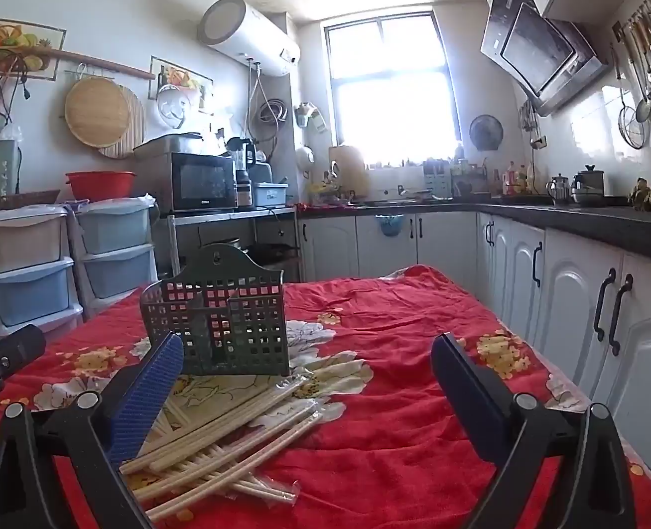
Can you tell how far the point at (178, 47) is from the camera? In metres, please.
1.420 metres
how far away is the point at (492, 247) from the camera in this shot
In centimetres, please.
138.8 centimetres
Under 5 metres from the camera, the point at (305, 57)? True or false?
True
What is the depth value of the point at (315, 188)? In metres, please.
2.596 metres
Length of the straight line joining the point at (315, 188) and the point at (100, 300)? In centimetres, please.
203.8 centimetres
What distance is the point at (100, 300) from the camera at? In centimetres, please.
85.4 centimetres
